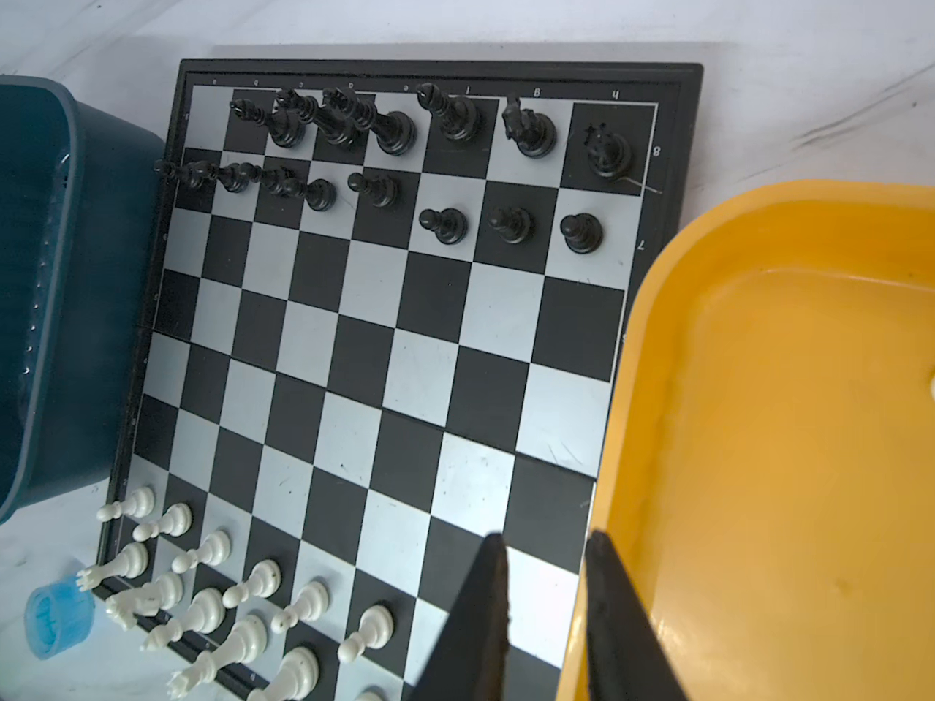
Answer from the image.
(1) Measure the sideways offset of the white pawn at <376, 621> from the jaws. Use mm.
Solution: Left 72 mm.
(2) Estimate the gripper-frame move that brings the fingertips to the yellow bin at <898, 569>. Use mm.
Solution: Right 126 mm, down 74 mm, forward 47 mm.
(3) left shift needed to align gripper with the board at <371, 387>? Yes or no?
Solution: Yes.
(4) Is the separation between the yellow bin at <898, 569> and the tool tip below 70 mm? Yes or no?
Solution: No.
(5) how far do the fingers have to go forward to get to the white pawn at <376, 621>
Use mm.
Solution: 71 mm.
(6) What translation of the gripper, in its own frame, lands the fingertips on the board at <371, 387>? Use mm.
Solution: Left 79 mm, down 63 mm, forward 130 mm.
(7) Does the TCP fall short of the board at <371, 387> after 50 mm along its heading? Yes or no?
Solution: Yes.
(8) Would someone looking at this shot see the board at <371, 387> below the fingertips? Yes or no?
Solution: No.
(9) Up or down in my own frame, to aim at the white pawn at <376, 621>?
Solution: Down.
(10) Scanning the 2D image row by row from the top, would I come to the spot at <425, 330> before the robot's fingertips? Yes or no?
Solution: Yes.
